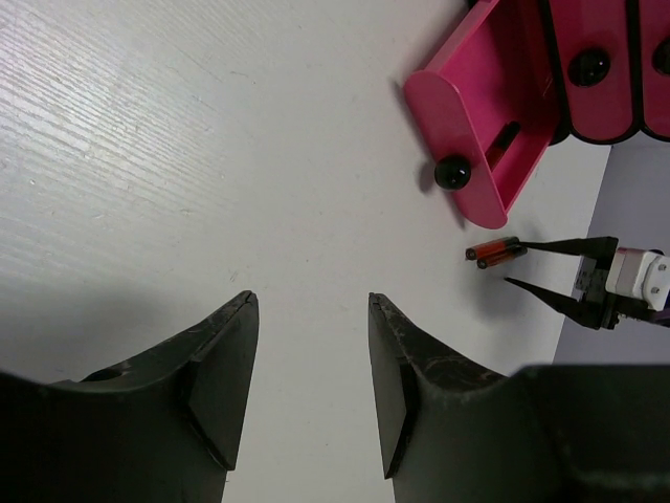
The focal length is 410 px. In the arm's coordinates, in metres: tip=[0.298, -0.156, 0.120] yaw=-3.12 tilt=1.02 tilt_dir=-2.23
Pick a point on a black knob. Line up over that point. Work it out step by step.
Black knob: at (589, 67)
Where the gripper would land: (178, 264)
Error right in the image ≈ 0.306 m
Error up in the image ≈ 0.139 m
Image right, in the arm's axes = (cos(yaw), sin(yaw)) = (cos(-3.12), sin(-3.12)) = (-1.000, -0.022)
Image up, in the arm's axes = (-sin(yaw), cos(yaw)) = (0.022, -1.000)
Move = error right × image right + error up × image up = 0.306 × (-1.000, -0.022) + 0.139 × (0.022, -1.000) = (-0.303, -0.146) m
Target = tip + move = (0.298, -0.156) + (-0.303, -0.146) = (-0.005, -0.302) m
Length of the move = √((-0.303)² + (-0.146)²) = 0.336 m
Lined up before moving (within 0.02 m)? 0.336 ≥ 0.02, so no
